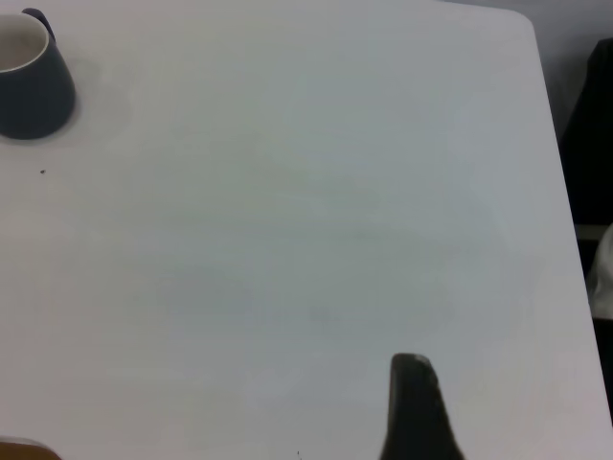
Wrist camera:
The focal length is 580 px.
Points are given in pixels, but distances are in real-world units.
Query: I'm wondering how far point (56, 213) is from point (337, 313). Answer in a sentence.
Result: The straight-line distance between point (337, 313) and point (56, 213) is 10.6 in.
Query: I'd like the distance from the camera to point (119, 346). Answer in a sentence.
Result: The scene depth at point (119, 346) is 18.8 in.
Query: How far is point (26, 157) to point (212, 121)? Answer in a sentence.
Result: Taking depth into account, point (26, 157) and point (212, 121) are 7.1 in apart.
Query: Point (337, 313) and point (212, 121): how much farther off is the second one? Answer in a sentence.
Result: The additional distance from the camera to point (212, 121), beyond point (337, 313), is 3.8 in.
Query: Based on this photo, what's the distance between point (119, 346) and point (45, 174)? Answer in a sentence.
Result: Point (119, 346) and point (45, 174) are 7.5 in apart.
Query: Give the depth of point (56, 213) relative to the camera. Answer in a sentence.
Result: The photo places point (56, 213) at a depth of 21.1 in.
